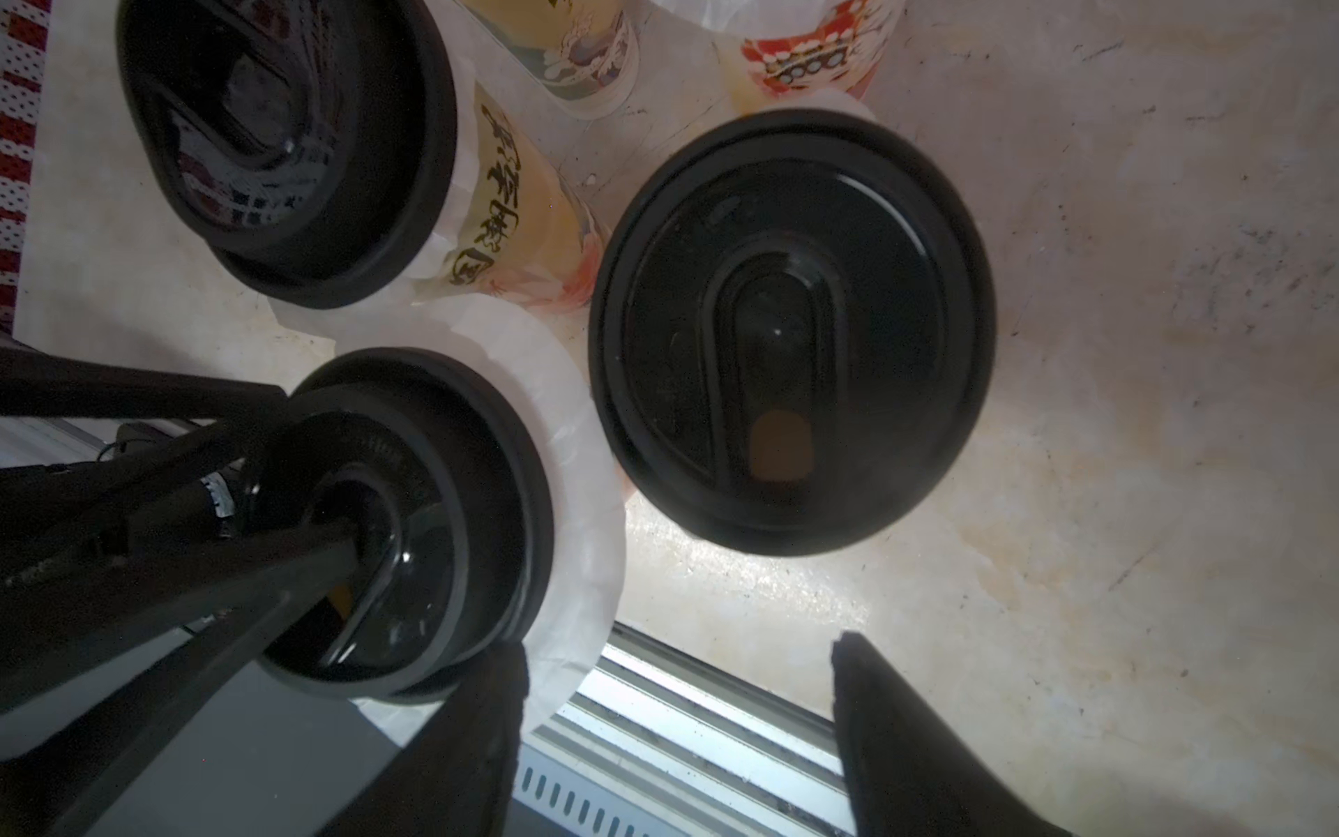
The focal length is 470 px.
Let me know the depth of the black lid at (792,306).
0.095 meters
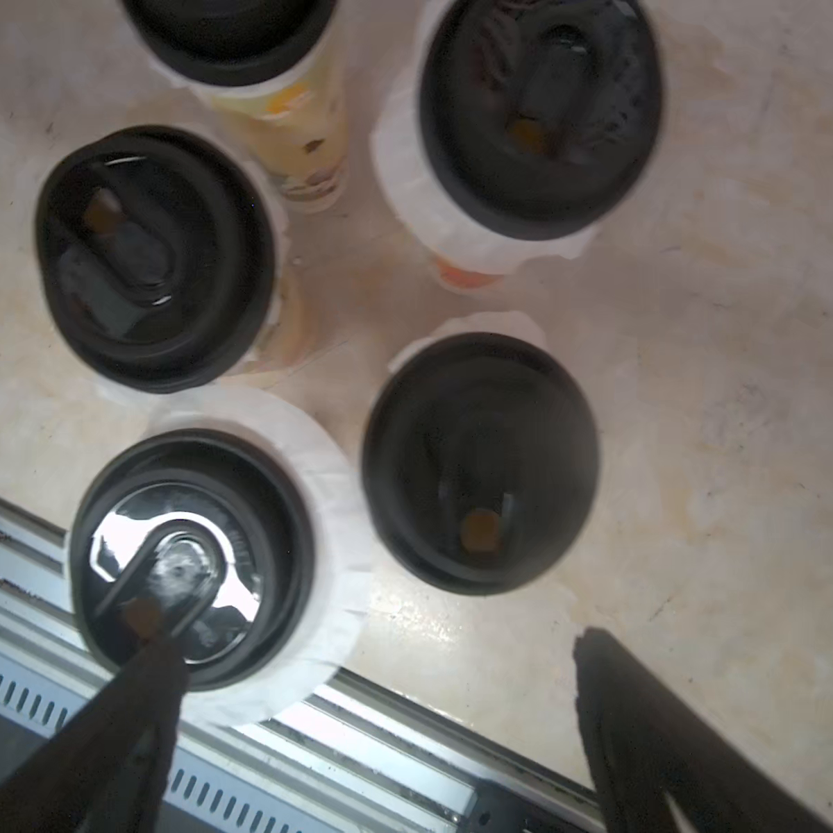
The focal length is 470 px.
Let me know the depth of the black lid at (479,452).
0.164 meters
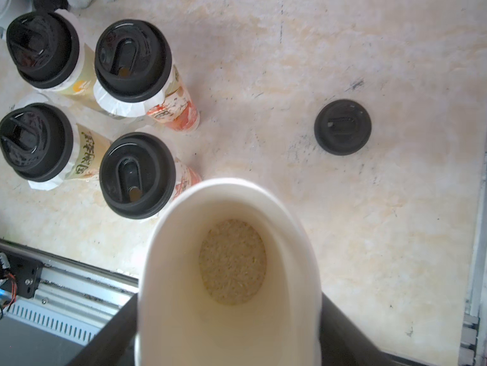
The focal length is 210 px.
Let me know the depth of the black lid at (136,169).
0.230 meters
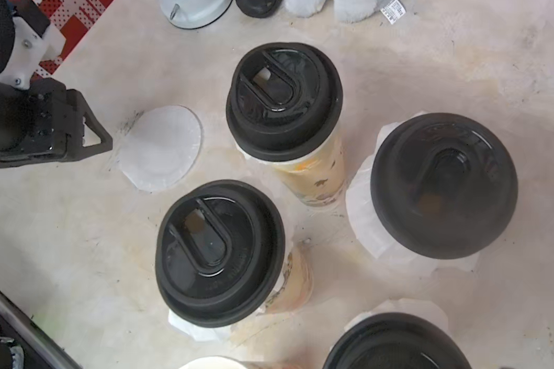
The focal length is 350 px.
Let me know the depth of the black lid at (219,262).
0.217 meters
